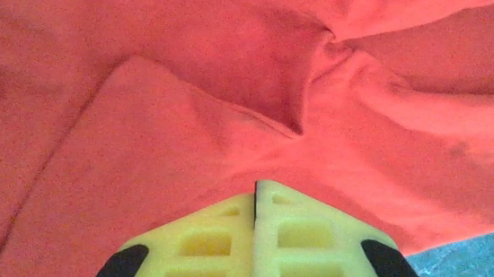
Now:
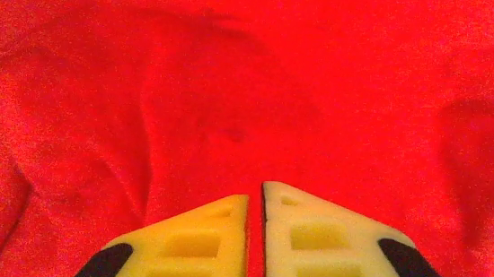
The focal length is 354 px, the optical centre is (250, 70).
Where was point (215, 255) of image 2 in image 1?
on the gripper
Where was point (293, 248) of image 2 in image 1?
on the gripper
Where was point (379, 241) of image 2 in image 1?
on the gripper
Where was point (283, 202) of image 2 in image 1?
on the gripper
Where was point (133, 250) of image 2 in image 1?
on the gripper
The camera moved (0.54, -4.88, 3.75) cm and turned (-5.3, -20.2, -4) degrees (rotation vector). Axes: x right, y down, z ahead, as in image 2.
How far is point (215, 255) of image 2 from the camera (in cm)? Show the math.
In image 1: it moves with the camera, so can't triangulate
Depth by eye ≈ 6.2 cm
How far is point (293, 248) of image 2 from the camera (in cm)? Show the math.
In image 1: it moves with the camera, so can't triangulate
Depth by eye ≈ 6.3 cm
